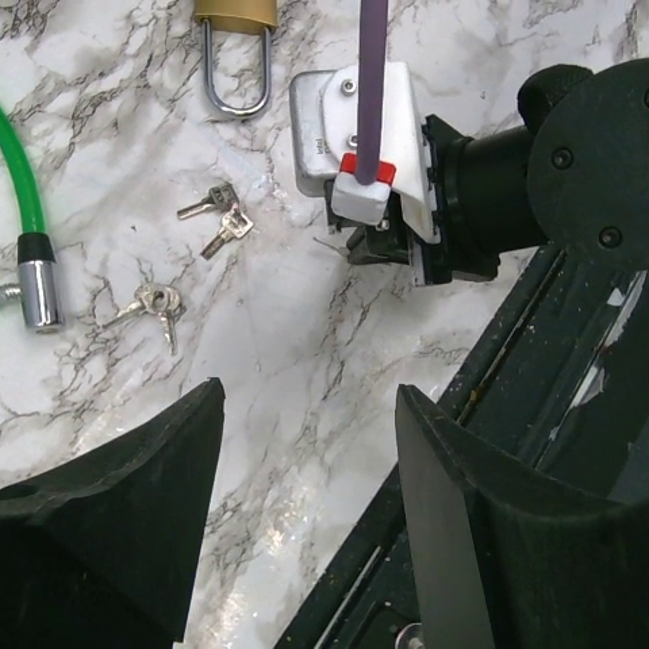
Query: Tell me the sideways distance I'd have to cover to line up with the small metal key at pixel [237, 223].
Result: Roughly 2.2 inches to the left for the small metal key at pixel [237, 223].
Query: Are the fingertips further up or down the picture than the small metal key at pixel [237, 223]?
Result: In the picture, the fingertips appear further down.
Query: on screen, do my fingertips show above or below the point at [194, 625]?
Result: In the 2D image, the fingertips are above the point at [194, 625].
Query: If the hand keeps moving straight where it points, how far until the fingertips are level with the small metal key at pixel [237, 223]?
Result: Roughly 7.9 inches.
